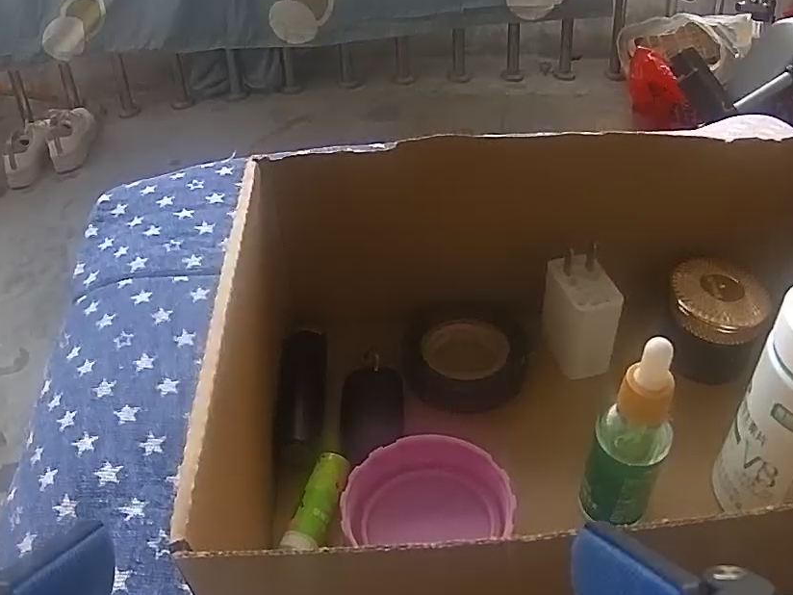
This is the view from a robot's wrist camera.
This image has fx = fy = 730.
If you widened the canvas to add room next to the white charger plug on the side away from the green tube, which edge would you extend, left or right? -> right
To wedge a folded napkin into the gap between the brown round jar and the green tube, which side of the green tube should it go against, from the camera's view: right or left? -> right
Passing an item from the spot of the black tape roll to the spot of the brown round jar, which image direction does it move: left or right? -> right
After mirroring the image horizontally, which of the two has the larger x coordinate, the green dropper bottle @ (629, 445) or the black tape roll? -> the black tape roll
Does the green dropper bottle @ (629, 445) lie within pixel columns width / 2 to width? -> yes
